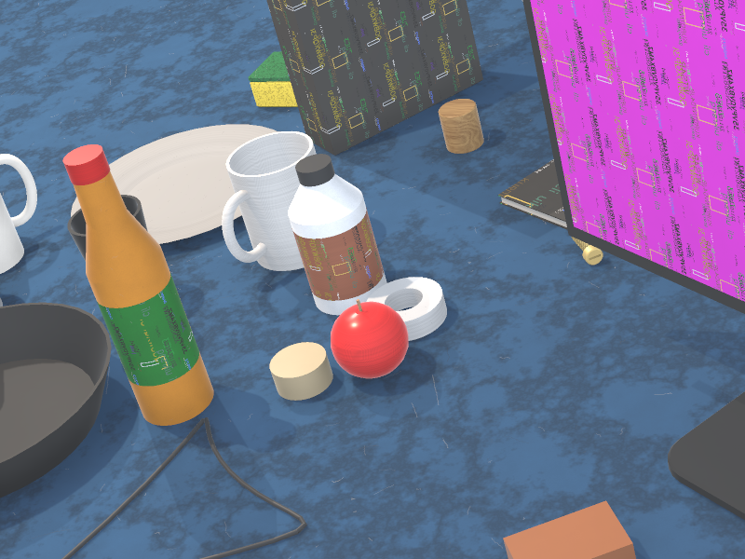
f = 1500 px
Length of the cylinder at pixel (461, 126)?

approximately 0.05 m

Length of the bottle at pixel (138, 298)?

approximately 0.23 m

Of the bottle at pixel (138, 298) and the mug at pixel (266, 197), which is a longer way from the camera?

the mug

